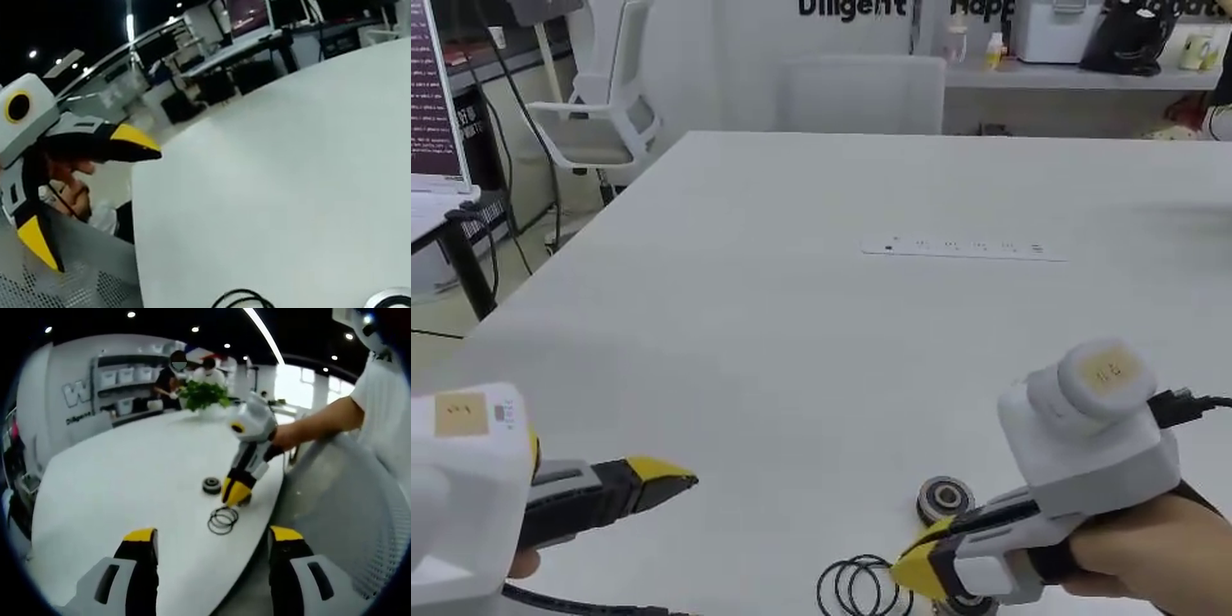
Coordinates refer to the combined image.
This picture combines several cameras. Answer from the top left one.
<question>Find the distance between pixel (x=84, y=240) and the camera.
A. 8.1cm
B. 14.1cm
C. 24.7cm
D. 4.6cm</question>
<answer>C. 24.7cm</answer>
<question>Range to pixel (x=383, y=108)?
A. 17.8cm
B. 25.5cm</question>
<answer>B. 25.5cm</answer>
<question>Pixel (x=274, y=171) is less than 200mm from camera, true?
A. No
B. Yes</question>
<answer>A. No</answer>
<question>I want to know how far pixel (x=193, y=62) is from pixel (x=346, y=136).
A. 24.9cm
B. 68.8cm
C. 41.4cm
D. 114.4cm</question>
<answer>B. 68.8cm</answer>
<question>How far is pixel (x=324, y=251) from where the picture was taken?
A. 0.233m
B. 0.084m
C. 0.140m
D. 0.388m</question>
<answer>C. 0.140m</answer>
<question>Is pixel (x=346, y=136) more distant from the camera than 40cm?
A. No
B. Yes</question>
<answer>A. No</answer>
